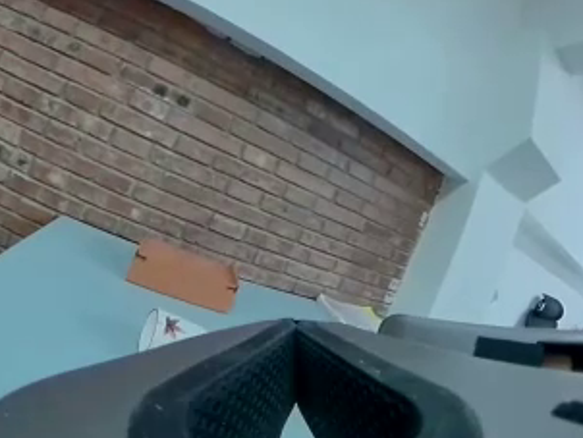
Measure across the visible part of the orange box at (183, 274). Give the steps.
Actual size ≈ 22.7 cm
Opposite edges: (135, 257), (234, 292)
Size in the image = √((234 − 135)² + (292 − 257)²) = 105 px
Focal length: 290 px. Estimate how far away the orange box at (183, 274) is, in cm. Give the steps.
Distance from the camera = focal length × actual size ÷ size in the image = 290 × 22.7 ÷ 105 = 62.7 cm
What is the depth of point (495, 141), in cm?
98.7
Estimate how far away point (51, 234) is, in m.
0.568
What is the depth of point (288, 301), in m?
0.879
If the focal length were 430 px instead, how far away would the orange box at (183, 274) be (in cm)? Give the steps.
Distance from the camera = focal length × actual size ÷ size in the image = 430 × 22.7 ÷ 105 = 93.0 cm
